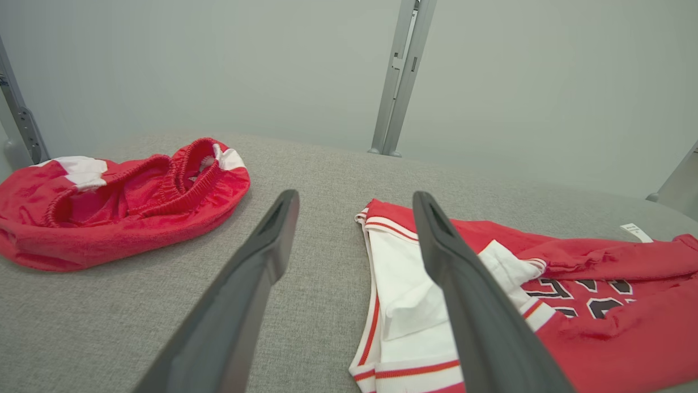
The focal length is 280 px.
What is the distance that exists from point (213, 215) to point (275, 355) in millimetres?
131

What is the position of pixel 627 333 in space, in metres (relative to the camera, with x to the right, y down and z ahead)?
(0.235, 0.116, 0.226)

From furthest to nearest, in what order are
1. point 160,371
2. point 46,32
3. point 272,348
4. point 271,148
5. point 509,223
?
point 46,32
point 271,148
point 509,223
point 272,348
point 160,371

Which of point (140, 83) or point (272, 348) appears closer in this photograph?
point (272, 348)

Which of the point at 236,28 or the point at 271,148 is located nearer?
the point at 271,148

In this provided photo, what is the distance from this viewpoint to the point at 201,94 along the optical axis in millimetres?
719

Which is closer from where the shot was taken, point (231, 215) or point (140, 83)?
point (231, 215)

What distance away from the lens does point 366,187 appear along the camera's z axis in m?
0.366

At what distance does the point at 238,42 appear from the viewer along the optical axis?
650 millimetres

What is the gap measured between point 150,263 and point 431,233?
24.3 cm

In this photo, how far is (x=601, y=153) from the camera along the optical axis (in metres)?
0.832

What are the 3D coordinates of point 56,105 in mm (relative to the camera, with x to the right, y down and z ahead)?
(-818, -255, 720)

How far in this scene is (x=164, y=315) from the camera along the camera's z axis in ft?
0.654

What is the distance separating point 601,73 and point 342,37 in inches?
27.21

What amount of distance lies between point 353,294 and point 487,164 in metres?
0.767

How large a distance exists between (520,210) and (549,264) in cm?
14.8

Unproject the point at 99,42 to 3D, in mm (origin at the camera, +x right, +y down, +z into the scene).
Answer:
(-617, -380, 637)

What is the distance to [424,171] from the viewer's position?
441mm

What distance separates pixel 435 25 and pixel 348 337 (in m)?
0.701

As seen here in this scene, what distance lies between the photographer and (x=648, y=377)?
0.199 m

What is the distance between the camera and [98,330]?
18.4 centimetres

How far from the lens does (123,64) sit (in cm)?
66.8

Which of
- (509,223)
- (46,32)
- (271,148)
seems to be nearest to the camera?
(509,223)
